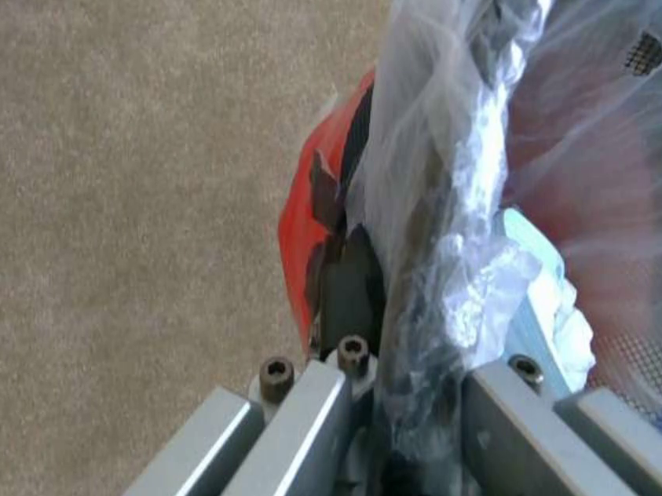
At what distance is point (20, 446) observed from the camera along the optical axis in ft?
1.273

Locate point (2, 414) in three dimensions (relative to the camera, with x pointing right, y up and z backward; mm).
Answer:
(-332, -127, -386)

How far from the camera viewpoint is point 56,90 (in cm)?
45.0

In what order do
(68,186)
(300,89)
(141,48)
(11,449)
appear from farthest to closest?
(300,89) > (141,48) > (68,186) > (11,449)

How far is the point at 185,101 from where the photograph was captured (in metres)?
0.517

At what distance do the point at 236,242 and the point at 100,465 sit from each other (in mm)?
245

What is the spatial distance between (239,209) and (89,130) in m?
0.189

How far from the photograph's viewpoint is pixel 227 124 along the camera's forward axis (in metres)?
0.537

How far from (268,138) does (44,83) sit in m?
0.270

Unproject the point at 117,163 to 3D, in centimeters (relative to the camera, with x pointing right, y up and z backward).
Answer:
(-26.0, 7.7, -46.8)

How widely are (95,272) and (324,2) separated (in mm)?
467

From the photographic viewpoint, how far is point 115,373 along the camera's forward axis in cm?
43.4

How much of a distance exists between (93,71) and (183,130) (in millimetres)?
112

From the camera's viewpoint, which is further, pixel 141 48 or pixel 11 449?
pixel 141 48

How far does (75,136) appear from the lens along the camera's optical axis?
1.484ft

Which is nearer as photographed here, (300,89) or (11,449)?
(11,449)

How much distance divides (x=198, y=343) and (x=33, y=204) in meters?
0.213

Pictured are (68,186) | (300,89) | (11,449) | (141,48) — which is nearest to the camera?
(11,449)

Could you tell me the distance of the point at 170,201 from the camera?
0.489 metres

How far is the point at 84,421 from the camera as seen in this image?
41.5 centimetres

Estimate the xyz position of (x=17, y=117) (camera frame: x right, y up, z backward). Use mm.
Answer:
(-350, 110, -429)

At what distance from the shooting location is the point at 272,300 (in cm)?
52.8

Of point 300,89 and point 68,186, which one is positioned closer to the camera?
point 68,186
